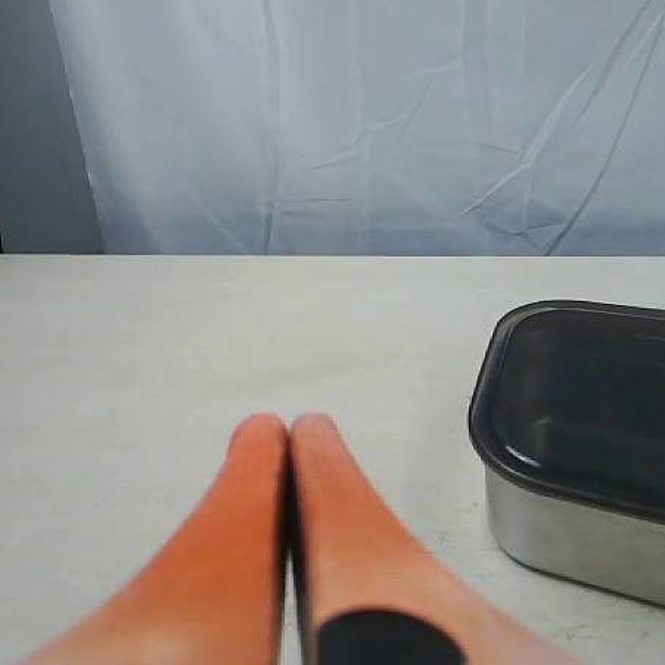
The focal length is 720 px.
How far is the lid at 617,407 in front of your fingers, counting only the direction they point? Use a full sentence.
Ignoring sideways offset, the lid at 617,407 is ahead of the fingertips along the gripper's pointing direction by 10.8in.
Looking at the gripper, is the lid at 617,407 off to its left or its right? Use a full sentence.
The lateral correction needed for the lid at 617,407 is to the right.
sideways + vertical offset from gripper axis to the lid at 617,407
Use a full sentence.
The alignment correction needed for the lid at 617,407 in gripper coordinates is 7.7in to the right and 5.9in down.
